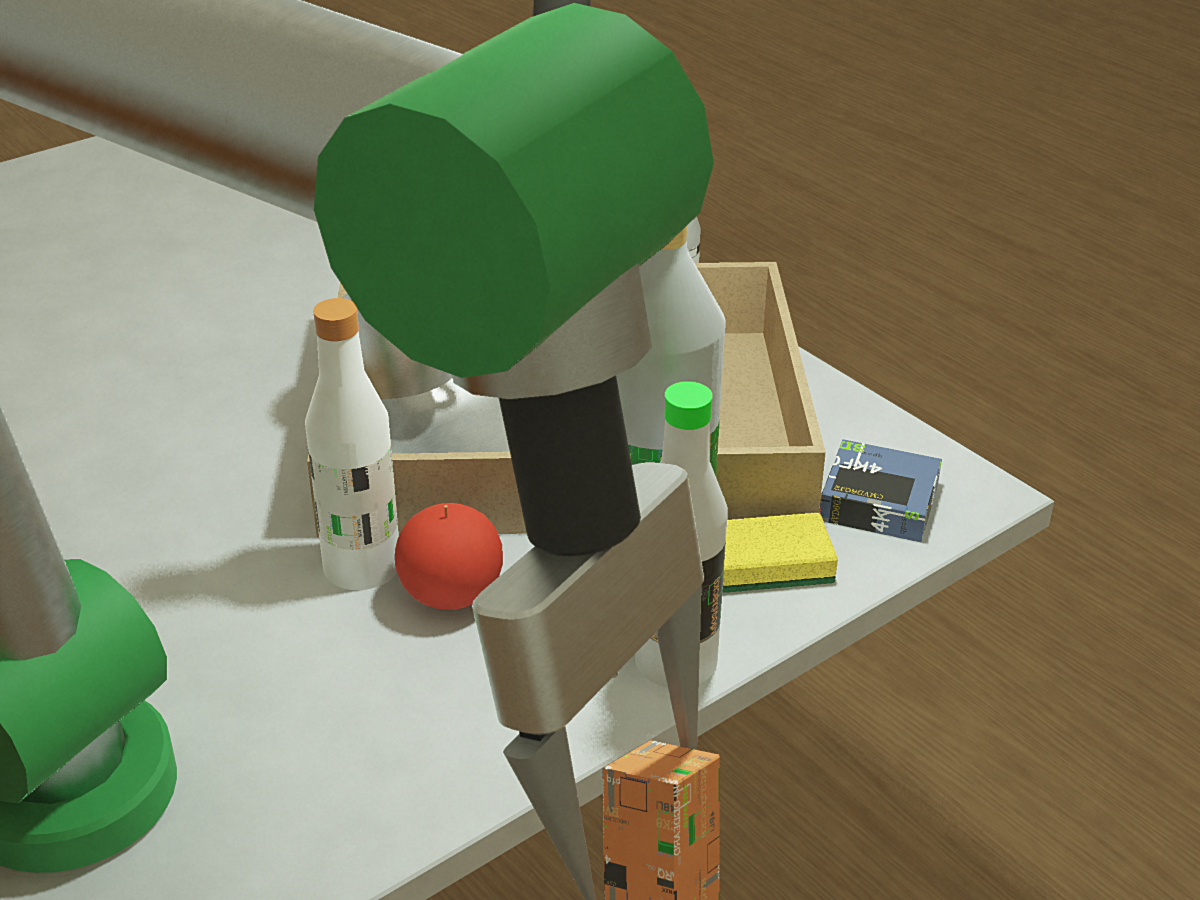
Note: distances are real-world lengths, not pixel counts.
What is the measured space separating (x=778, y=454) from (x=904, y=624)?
1031mm

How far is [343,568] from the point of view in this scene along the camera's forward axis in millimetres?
1207

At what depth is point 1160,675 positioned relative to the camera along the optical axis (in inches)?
83.59

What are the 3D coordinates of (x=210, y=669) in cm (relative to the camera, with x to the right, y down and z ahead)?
(-28.0, 15.8, 114.7)

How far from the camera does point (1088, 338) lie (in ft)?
9.210

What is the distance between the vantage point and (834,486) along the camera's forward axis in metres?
1.281

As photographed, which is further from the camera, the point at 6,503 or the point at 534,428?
the point at 6,503

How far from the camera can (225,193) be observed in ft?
5.741

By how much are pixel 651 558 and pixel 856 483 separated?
0.635 metres

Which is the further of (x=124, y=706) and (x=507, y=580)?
(x=124, y=706)

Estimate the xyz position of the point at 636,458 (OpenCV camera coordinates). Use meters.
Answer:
(0.025, 0.006, 1.113)

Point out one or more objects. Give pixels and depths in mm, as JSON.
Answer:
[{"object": "box", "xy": [880, 490], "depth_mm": 1277}]

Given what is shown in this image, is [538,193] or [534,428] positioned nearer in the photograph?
[538,193]

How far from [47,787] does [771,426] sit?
67.5 cm

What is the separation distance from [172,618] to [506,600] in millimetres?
641

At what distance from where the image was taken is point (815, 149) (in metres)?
3.419

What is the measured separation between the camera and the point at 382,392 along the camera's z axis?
1316 mm

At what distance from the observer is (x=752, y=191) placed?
3258 millimetres
